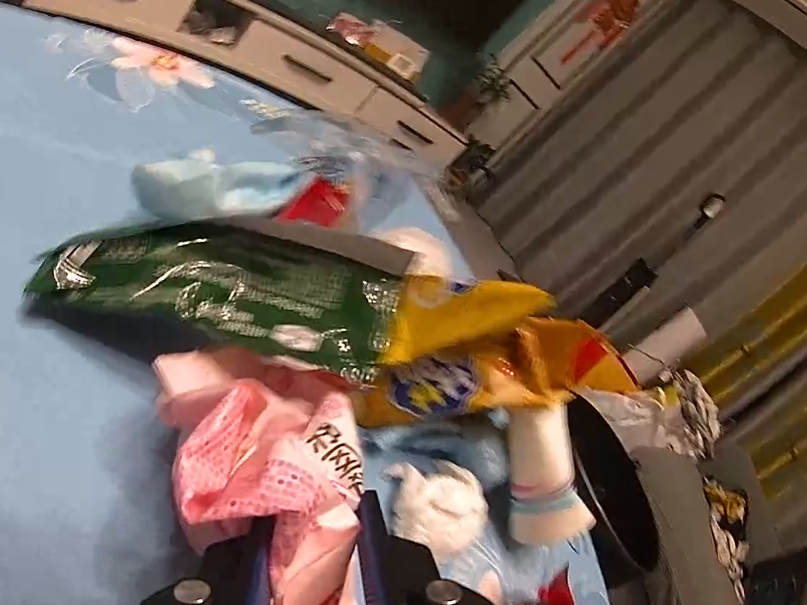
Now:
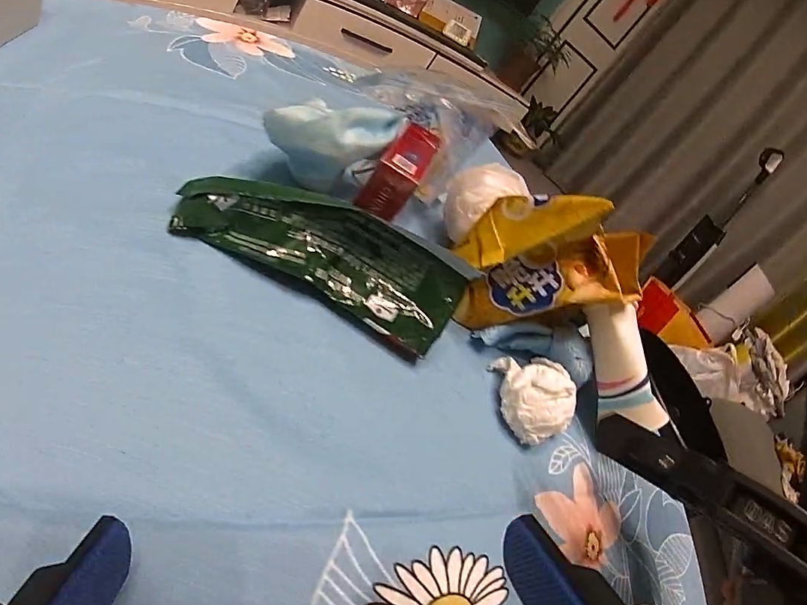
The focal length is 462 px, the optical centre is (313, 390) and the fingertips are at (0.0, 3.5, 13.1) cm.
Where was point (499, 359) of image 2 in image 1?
[396, 464]
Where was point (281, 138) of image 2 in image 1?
[150, 200]
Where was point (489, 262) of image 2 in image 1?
[390, 358]
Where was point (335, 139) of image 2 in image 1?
[211, 204]
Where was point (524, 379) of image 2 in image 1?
[424, 497]
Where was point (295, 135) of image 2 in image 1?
[166, 197]
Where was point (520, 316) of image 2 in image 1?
[425, 418]
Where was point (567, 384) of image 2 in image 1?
[474, 503]
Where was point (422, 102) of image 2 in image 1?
[331, 153]
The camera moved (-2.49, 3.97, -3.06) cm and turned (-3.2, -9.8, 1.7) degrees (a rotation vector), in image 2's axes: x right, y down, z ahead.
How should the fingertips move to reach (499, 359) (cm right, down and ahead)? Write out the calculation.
In image 1: (396, 464)
Lens distortion: small
With the camera's turn undone = (396, 464) rotated by (3.2, 9.8, -1.7) degrees = (482, 437)
Parallax in y = 437 − 359 = 78 px
Pixels from centre = 437 − 390 = 47 px
Depth = (focal length × move down − pixels from centre × move ahead) ÷ parallax = (462 × 3.97 − 47 × (-3.06)) ÷ 78 = (1834.14 − (-143.82)) ÷ 78 = 1977.96 ÷ 78 = 25.4 cm
Right of the camera ≈ 10.9 cm
Down from the camera ≈ -1.9 cm
From the fingertips = (right, down, depth) − fingertips = (10.9, -1.9, 25.4) − (0.0, 3.5, 13.1) = (10.9, -5.4, 12.3) cm
Between the fingers? no
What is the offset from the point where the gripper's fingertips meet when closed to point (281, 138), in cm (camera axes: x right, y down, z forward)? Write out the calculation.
In image 1: (150, 200)
Lens distortion: too large to triangulate
Estimated depth ≈ 20.8 cm
Right of the camera ≈ -1.6 cm
Down from the camera ≈ -12.8 cm
From the fingertips = (right, down, depth) − fingertips = (-1.6, -12.8, 20.8) − (0.0, 3.5, 13.1) = (-1.6, -16.3, 7.7) cm
Between the fingers? no
